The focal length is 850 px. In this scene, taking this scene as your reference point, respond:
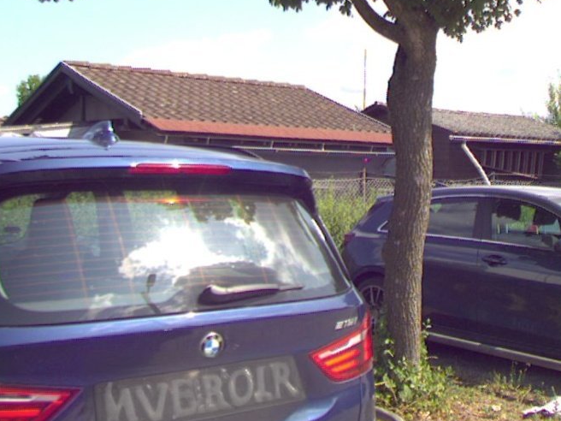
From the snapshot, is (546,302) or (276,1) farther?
(546,302)

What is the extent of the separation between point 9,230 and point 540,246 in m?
5.10

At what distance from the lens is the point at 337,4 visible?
5564 millimetres

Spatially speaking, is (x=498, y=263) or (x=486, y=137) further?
(x=486, y=137)

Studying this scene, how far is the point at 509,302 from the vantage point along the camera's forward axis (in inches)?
260

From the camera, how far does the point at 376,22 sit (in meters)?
5.47

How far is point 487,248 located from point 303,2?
2470 mm

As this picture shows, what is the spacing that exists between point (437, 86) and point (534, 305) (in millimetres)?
2080

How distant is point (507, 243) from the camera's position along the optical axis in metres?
6.72

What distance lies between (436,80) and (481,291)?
2.08 m

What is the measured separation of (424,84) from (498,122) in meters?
13.8

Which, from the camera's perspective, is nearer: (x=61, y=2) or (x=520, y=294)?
(x=61, y=2)

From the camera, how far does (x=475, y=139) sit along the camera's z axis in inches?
649

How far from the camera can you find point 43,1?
5.51m

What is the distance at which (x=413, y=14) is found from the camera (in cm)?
532

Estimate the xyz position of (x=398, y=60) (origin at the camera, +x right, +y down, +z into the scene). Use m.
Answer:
(0.78, -0.95, 5.54)

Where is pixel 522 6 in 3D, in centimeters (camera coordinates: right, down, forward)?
(172, -139, 589)

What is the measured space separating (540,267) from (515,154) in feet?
39.1

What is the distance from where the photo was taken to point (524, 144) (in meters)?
18.1

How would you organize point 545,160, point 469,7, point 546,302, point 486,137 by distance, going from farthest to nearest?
point 545,160
point 486,137
point 546,302
point 469,7

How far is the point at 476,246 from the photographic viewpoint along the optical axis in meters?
6.86

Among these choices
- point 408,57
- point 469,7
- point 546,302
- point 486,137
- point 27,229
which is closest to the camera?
point 27,229

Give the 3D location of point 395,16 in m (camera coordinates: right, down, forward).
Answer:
(0.73, -1.18, 5.30)
